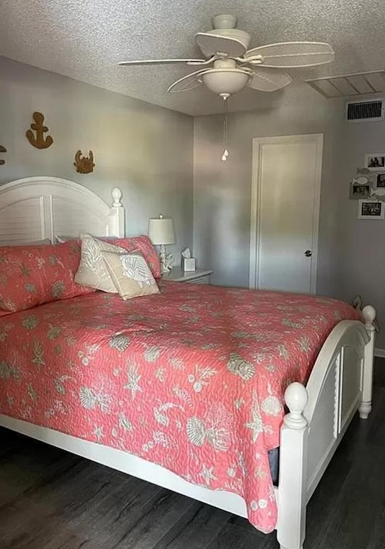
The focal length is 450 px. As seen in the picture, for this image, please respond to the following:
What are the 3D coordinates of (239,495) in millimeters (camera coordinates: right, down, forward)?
(182, 850, 1764)

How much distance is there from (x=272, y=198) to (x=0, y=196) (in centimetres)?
266

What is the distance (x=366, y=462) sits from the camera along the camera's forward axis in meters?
2.44

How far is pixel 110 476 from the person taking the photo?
2.33 m

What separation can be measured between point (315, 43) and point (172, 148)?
9.30 feet

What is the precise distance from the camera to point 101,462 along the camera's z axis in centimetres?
218

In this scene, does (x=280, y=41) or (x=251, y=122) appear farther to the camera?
(x=251, y=122)

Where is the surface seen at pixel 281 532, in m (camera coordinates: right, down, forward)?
(0.33, 0.97, 1.72)

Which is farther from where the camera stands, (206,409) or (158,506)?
(158,506)

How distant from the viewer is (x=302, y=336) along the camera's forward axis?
2108mm

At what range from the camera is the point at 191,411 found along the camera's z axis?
1.82m

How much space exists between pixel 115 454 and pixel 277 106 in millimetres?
3503

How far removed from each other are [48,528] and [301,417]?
1.19 meters

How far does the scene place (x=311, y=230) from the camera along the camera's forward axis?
4379 mm

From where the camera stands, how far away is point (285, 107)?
431 centimetres

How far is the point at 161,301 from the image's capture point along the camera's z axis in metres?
2.86

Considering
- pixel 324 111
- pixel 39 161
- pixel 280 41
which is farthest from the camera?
pixel 324 111

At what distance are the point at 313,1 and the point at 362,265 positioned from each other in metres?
2.55

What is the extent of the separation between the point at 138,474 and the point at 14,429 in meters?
0.83

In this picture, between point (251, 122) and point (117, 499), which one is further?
point (251, 122)

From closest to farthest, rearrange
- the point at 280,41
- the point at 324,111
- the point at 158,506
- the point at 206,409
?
the point at 206,409 < the point at 158,506 < the point at 280,41 < the point at 324,111

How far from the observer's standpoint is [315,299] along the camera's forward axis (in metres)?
2.89

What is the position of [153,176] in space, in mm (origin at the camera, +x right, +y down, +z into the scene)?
(-376, -958, 4391)
